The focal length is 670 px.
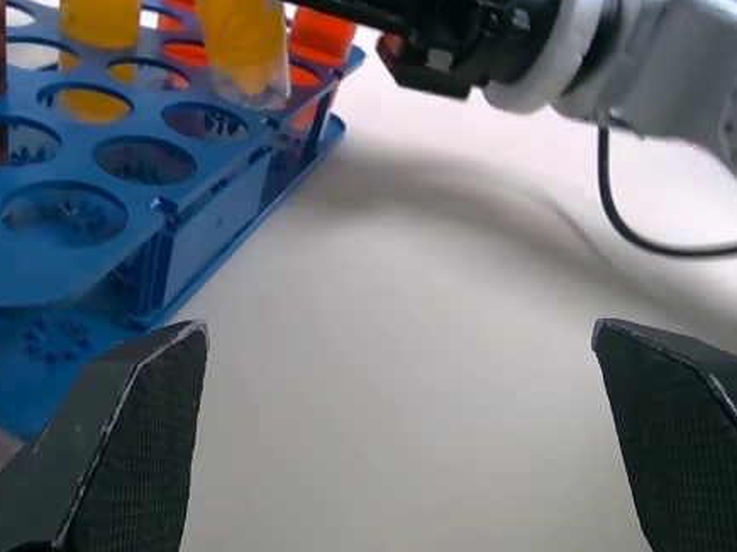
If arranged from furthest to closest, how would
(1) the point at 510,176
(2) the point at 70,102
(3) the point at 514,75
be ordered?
(1) the point at 510,176
(3) the point at 514,75
(2) the point at 70,102

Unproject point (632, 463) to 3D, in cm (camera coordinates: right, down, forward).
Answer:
(3.7, 2.6, 9.3)

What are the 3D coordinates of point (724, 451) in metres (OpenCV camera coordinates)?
(0.037, 0.018, 0.070)

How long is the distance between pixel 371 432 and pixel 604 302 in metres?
0.153

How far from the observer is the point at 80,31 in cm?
19.0

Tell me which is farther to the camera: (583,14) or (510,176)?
(510,176)

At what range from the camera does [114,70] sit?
191 millimetres

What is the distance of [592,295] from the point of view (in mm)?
306

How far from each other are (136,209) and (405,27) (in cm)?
11.9

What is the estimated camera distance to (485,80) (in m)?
0.245

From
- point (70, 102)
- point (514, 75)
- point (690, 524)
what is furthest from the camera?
point (514, 75)

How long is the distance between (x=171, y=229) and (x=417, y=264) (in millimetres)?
131

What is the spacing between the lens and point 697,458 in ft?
0.244

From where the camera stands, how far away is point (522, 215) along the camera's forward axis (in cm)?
35.0

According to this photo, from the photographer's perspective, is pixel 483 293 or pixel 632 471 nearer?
pixel 632 471

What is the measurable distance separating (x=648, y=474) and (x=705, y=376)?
1.9 centimetres

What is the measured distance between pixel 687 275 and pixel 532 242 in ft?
0.295

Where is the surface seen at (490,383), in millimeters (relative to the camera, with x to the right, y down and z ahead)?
(42, 38, 234)

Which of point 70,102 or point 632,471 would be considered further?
point 70,102

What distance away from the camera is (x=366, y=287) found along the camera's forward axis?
25.8 centimetres

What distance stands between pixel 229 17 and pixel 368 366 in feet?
0.387

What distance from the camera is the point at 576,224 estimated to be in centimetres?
36.1

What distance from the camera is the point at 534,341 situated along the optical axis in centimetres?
26.3
